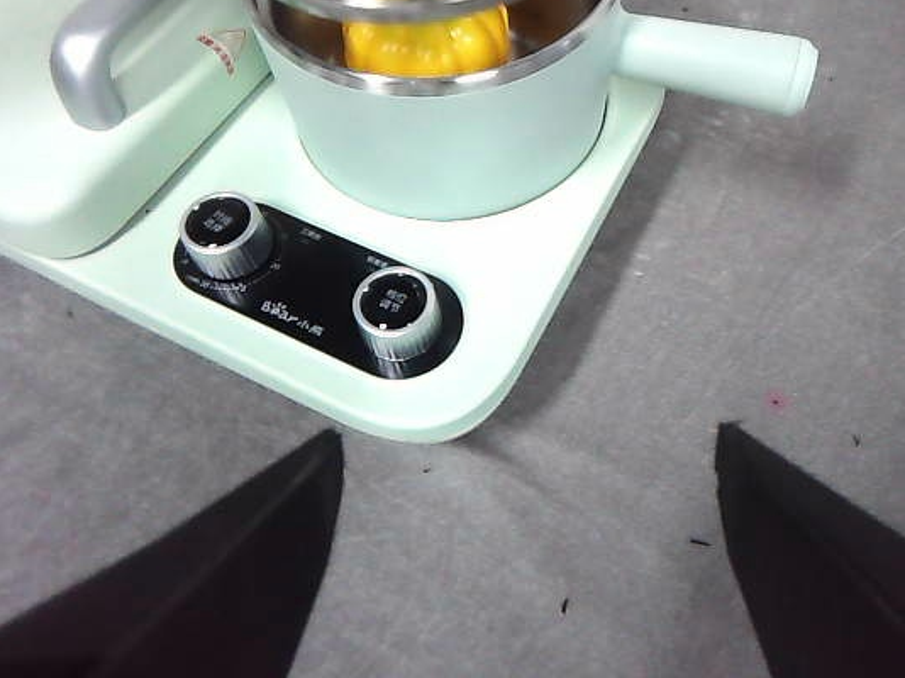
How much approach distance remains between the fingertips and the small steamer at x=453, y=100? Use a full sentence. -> The forward distance from the fingertips along the tool axis to the small steamer at x=453, y=100 is 18.2 centimeters.
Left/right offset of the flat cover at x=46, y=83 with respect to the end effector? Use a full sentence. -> With respect to the gripper tips, the lateral displacement of the flat cover at x=46, y=83 is 21.5 centimeters left.
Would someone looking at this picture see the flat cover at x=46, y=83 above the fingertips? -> Yes.
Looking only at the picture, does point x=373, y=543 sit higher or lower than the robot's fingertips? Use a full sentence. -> In the picture, point x=373, y=543 appears lower than the robot's fingertips.
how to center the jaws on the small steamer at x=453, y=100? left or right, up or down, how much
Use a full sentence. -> In the plane at right angles to the fingers, the tool must move to align with the small steamer at x=453, y=100 by 2.7 centimeters left and 2.8 centimeters up.
